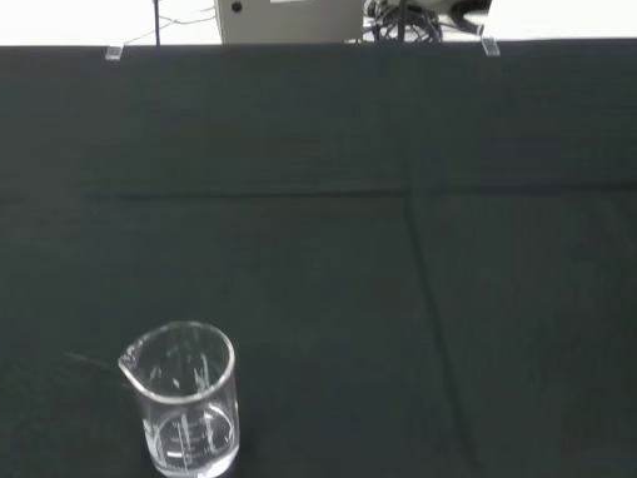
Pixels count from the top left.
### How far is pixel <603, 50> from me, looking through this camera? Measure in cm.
~104.1 cm.

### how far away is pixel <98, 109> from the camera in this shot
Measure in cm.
~90.5 cm.

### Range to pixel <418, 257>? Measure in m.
~0.717 m.

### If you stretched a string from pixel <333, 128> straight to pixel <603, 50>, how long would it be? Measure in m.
~0.417 m.

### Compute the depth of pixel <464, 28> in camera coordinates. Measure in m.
~2.819 m.

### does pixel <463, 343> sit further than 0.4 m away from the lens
Yes.

